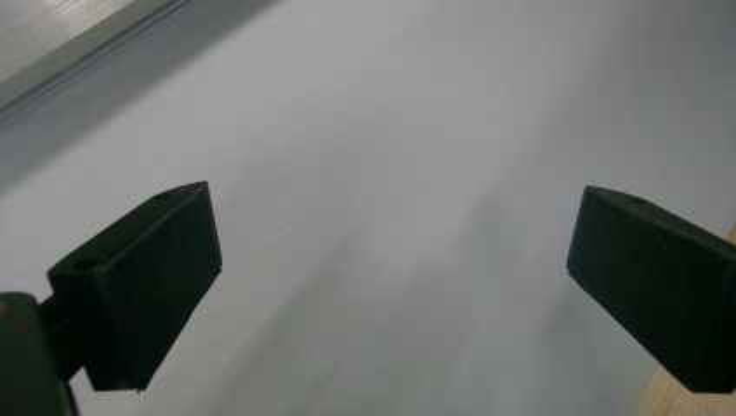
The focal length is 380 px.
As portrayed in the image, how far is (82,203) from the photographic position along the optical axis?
0.152 meters

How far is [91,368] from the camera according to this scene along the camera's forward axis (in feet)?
0.208

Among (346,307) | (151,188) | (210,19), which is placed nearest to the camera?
(346,307)

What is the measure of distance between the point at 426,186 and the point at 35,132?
178 mm

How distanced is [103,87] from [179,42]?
0.142 feet

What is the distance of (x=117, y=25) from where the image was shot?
188 millimetres

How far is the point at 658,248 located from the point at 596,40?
15.9cm

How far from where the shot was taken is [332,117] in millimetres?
166

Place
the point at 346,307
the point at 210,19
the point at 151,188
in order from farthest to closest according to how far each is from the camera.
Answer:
the point at 210,19 > the point at 151,188 > the point at 346,307

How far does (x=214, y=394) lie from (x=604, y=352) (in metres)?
0.121

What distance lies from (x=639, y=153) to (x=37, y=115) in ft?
0.875

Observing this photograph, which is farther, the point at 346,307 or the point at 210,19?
the point at 210,19

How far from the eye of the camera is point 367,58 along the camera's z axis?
0.598 ft

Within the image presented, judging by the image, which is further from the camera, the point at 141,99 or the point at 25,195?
the point at 141,99

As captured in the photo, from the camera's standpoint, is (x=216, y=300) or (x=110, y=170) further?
(x=110, y=170)

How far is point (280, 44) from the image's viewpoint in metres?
0.190

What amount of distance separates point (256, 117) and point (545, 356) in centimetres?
14.6

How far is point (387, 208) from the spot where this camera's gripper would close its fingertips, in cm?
3.2

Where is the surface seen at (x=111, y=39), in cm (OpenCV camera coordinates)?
(-13.0, -8.6, 19.0)

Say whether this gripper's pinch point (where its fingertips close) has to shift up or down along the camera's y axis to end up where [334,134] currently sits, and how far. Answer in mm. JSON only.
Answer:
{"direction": "up", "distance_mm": 34}

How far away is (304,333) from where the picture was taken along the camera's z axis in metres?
0.123

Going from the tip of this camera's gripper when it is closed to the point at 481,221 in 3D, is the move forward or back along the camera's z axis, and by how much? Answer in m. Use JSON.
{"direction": "forward", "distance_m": 0.027}

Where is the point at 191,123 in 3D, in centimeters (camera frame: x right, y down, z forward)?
(-7.9, -3.8, 16.9)

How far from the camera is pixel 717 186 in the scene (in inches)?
5.54

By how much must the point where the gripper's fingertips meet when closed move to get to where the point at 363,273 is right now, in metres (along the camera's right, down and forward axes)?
(-0.011, 0.021, 0.020)

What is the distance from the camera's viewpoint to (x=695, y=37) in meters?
0.178

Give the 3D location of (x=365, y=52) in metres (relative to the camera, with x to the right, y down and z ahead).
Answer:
(-0.001, -0.076, 0.184)
